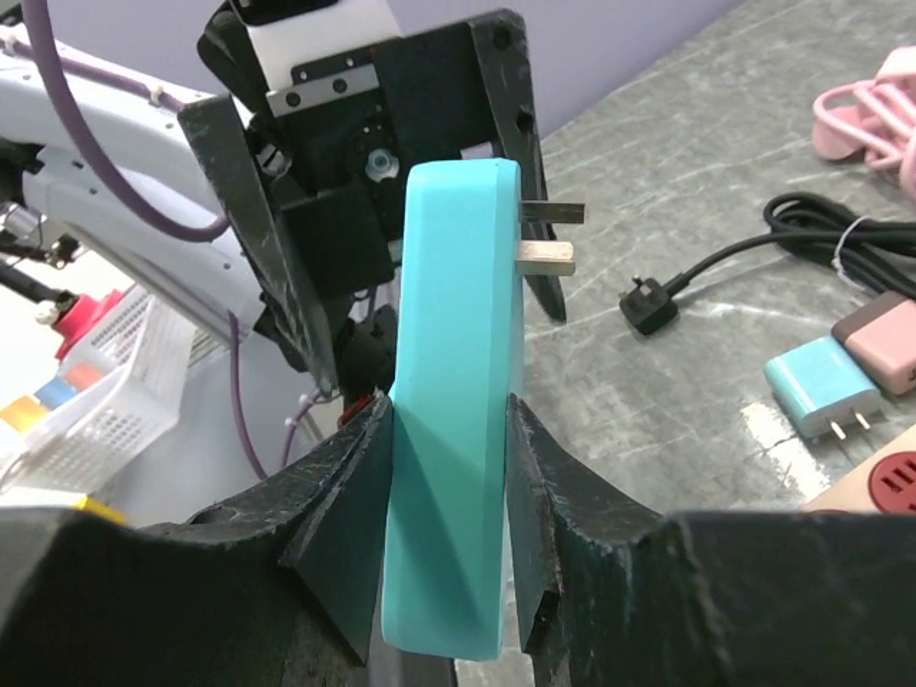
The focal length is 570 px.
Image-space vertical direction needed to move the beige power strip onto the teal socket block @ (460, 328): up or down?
up
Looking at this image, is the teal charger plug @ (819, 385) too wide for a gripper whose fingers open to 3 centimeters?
yes
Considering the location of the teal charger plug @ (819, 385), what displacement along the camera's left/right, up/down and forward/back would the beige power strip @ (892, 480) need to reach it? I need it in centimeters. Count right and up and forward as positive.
-0.1, +3.9, +5.1
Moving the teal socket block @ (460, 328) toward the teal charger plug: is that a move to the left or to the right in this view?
right
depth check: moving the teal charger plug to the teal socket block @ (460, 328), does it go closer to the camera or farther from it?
closer
